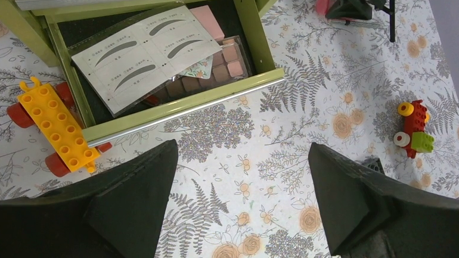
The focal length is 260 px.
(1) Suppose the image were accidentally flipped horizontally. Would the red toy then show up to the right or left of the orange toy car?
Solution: Left
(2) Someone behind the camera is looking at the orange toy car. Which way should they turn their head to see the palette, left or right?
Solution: Right
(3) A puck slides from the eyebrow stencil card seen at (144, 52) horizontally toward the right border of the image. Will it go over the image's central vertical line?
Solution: Yes
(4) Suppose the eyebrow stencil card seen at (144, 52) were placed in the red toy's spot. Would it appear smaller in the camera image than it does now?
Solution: Yes
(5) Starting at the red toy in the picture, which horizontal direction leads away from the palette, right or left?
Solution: Right
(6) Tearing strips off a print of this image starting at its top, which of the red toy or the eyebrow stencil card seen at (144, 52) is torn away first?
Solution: The eyebrow stencil card
